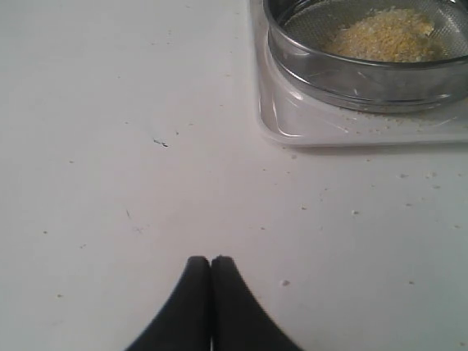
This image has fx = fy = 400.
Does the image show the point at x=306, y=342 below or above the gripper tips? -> below
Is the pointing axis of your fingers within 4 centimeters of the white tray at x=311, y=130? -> no
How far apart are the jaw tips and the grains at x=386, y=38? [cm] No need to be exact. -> 31 centimeters
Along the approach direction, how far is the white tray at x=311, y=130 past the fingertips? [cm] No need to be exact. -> 21 centimeters
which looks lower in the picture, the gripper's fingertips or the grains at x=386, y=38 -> the gripper's fingertips
